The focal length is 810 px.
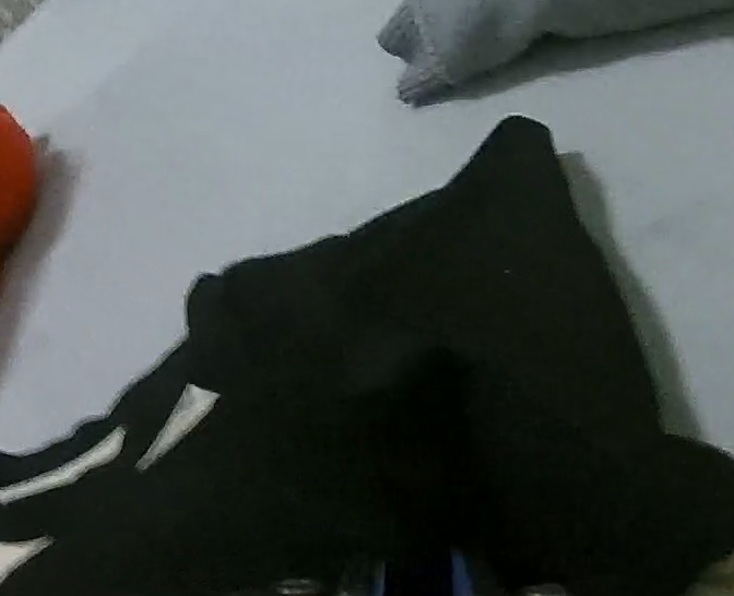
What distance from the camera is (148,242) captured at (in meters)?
0.377

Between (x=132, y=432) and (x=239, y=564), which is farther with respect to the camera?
(x=132, y=432)

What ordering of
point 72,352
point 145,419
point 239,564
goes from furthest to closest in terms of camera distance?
point 72,352, point 145,419, point 239,564

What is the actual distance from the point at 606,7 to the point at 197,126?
252 millimetres

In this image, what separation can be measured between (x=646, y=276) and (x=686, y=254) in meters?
0.011

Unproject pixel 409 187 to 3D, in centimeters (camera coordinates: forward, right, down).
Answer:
(26.8, 1.4, -3.7)

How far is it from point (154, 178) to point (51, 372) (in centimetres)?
11.7

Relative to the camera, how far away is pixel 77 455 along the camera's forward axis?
0.973 ft

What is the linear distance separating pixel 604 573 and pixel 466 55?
0.606ft

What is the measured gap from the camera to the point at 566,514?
13.6 centimetres

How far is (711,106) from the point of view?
0.207 m

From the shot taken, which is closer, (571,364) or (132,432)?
(571,364)

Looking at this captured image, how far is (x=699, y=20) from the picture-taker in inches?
9.04

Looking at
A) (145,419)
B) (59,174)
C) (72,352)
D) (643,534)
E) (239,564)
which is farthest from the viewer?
(59,174)

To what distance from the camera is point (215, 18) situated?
0.529m

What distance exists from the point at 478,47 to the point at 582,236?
0.326 feet

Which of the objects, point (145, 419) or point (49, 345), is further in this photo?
point (49, 345)

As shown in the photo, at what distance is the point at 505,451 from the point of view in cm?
14.9

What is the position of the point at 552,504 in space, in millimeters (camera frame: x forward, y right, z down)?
(139, 33, 37)

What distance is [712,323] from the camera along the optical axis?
170mm

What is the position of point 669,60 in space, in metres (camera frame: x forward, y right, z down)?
(0.228, 0.091, -0.074)

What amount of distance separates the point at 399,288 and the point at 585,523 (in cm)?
8.3

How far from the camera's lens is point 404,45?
0.922 ft
